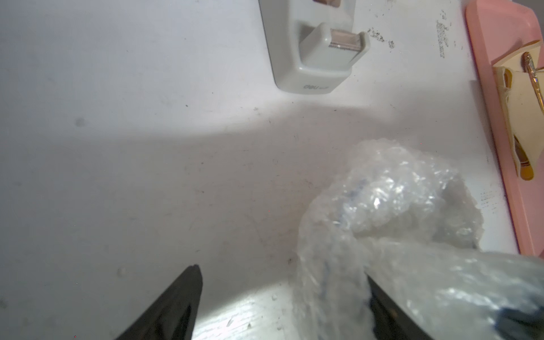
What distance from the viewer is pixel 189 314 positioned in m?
0.08

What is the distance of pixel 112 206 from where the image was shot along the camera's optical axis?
0.296 ft

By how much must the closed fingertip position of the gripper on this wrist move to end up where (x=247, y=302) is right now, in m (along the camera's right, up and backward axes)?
(-0.014, -0.025, -0.017)

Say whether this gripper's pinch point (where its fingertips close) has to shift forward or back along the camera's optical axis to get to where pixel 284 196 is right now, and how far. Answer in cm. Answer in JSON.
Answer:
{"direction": "forward", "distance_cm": 3.1}

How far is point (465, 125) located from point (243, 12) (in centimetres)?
28.9

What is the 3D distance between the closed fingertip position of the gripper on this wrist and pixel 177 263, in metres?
0.05

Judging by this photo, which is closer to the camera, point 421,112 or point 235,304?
point 235,304

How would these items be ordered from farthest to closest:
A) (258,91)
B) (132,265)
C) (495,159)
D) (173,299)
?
(495,159), (258,91), (132,265), (173,299)

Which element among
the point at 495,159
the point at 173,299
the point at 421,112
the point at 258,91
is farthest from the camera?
the point at 495,159

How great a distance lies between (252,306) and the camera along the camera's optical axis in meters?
0.11

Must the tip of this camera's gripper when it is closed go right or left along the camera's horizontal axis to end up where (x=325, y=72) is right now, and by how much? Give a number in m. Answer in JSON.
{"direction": "right", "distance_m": 0.035}

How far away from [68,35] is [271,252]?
14.7 centimetres

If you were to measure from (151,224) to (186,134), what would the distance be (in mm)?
47

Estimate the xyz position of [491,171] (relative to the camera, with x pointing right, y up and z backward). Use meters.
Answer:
(0.294, -0.006, -0.254)

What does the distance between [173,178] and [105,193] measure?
0.096ft

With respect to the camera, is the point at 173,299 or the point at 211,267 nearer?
the point at 173,299

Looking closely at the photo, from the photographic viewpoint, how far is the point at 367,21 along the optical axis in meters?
0.18

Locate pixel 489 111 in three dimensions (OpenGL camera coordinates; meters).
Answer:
(0.300, 0.071, -0.261)

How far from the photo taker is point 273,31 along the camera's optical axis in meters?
0.12

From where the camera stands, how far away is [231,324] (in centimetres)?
10.8

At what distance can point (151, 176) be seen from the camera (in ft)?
0.32

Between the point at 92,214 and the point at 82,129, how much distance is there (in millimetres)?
37

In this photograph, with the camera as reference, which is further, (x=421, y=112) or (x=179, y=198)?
(x=421, y=112)

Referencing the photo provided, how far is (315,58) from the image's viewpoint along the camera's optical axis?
0.11m

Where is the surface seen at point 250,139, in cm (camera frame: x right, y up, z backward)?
(-1.3, 1.6, -12.0)

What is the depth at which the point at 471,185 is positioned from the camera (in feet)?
0.75

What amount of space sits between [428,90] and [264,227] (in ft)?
0.77
